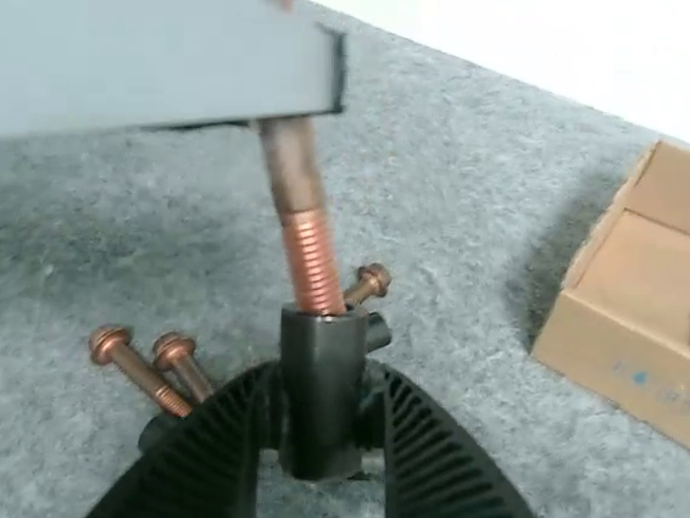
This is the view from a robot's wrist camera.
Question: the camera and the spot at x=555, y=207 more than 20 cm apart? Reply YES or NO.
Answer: YES

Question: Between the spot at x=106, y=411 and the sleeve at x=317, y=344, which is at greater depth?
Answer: The spot at x=106, y=411

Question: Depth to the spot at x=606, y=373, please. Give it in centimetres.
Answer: About 24.3 cm

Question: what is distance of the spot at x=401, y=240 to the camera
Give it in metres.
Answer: About 0.324 m

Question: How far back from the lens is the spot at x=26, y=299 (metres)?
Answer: About 0.281 m

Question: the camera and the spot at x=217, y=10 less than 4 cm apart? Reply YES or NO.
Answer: NO

